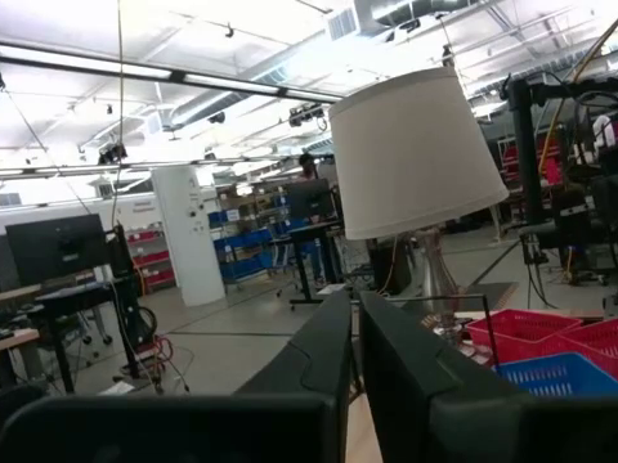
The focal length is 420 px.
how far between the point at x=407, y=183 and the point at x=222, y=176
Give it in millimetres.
Roughly 5266 millimetres

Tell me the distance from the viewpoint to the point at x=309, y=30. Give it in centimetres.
Roughly 378.1 centimetres

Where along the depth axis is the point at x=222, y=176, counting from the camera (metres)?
Roughly 5.613 metres

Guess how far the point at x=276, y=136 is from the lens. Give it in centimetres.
Roughly 556.2 centimetres

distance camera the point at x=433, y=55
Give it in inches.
Roughly 178.7 inches

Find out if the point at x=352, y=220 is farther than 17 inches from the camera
Yes

